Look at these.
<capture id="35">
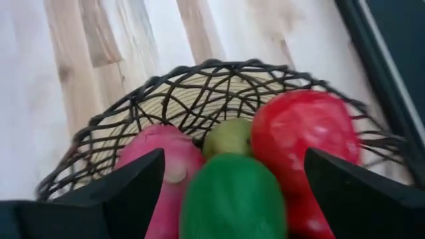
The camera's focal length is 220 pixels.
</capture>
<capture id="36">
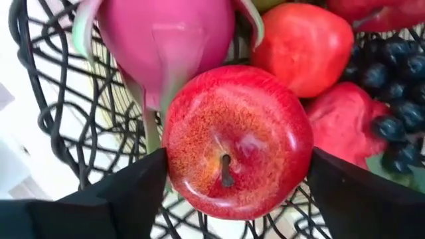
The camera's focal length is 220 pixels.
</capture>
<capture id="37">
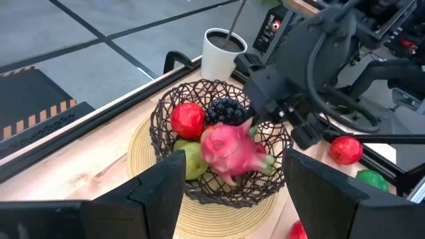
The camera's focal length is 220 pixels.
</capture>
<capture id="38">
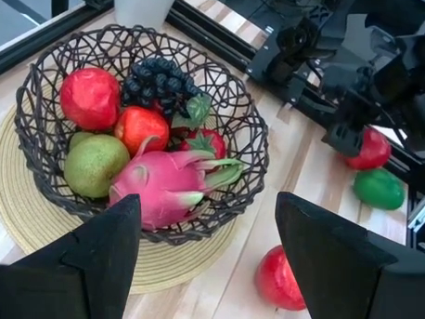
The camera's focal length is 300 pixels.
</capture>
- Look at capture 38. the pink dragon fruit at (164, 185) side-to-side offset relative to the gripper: 28 mm to the left
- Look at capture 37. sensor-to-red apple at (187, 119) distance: 462 mm
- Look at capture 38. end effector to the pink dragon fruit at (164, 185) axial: 192 mm
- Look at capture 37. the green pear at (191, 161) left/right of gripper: Left
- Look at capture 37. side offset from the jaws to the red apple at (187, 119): 69 mm to the left
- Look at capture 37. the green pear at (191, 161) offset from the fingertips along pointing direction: 271 mm
